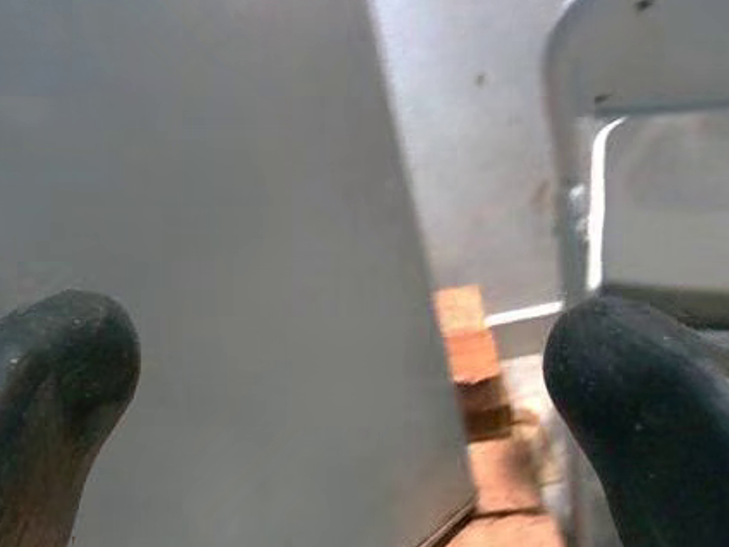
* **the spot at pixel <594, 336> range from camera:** 4 in
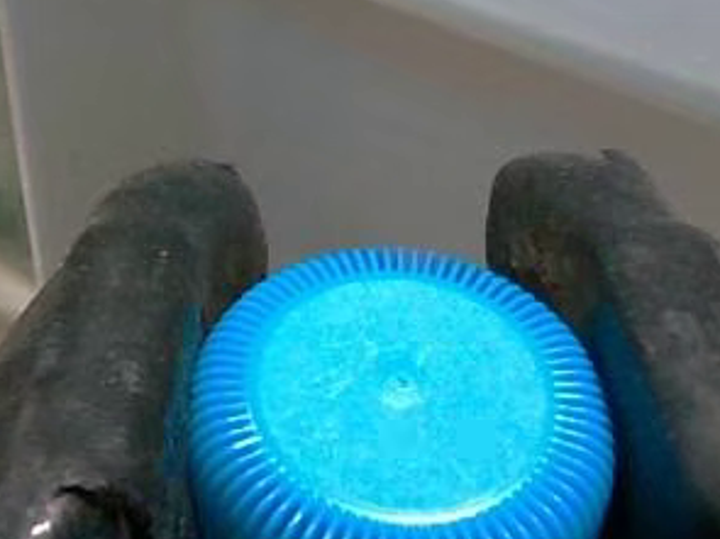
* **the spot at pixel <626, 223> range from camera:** 3 in
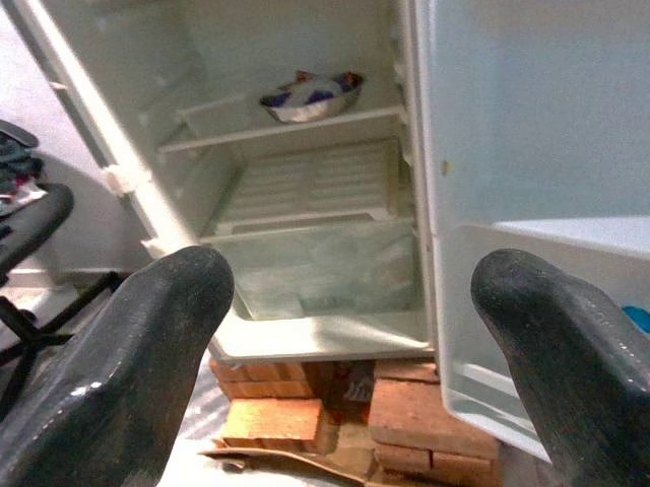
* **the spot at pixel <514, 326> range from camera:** 3 in
